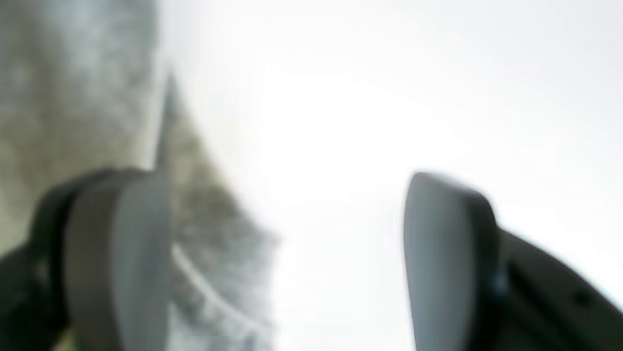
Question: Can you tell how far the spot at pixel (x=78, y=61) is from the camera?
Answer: Roughly 151 mm.

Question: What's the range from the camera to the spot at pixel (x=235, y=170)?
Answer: Roughly 161 mm from the viewpoint.

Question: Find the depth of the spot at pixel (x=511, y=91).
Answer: 175 mm.

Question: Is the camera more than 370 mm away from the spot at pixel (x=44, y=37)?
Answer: No

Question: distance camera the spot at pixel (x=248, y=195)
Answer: Around 161 mm.

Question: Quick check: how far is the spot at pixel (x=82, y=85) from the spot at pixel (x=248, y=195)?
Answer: Approximately 51 mm.

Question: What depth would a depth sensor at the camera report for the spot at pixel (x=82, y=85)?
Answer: 151 mm or so.

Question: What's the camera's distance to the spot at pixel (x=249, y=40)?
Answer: It's about 164 mm away.

